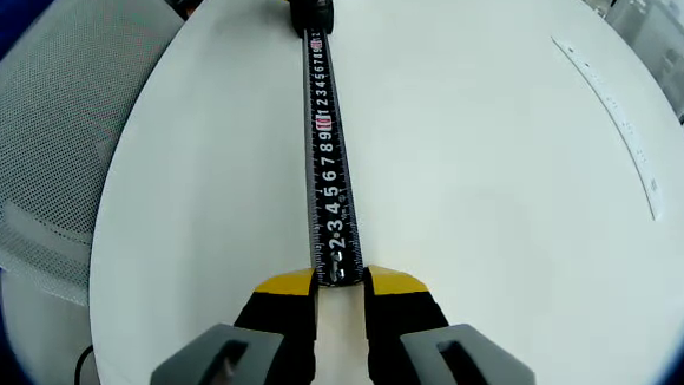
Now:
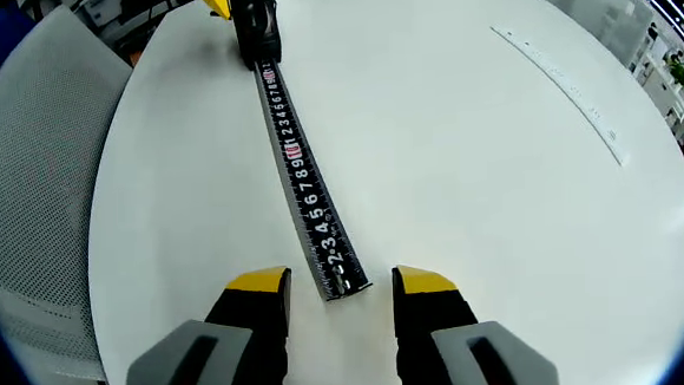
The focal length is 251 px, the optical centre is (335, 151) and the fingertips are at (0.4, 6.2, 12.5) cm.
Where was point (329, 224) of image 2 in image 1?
[341, 206]
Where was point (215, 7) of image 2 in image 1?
out of view
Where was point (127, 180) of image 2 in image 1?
[159, 125]
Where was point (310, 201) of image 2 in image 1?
[328, 177]
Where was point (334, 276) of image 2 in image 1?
[330, 262]
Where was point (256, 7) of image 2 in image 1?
out of view
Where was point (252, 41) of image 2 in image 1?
[304, 8]
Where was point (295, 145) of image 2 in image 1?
[327, 118]
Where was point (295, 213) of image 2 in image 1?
[310, 187]
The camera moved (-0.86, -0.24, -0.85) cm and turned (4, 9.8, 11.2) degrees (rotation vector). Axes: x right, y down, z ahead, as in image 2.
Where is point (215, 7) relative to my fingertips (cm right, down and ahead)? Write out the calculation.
In image 1: out of view, so can't triangulate
Depth ≈ 19.8 cm
Right of the camera ≈ -12.0 cm
Down from the camera ≈ -14.3 cm
Offset = (right, down, depth) - fingertips = (-12.0, -14.3, 19.8) - (0.4, 6.2, 12.5) = (-12.4, -20.5, 7.3) cm
Would closing now pinch that exact spot? no
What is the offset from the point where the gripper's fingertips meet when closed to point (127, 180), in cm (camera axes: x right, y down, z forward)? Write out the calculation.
In image 1: (159, 125)
Lens distortion: too large to triangulate
Depth ≈ 17.8 cm
Right of the camera ≈ -19.9 cm
Down from the camera ≈ 2.7 cm
Offset = (right, down, depth) - fingertips = (-19.9, 2.7, 17.8) - (0.4, 6.2, 12.5) = (-20.3, -3.5, 5.3) cm
Would closing now pinch that exact spot? no
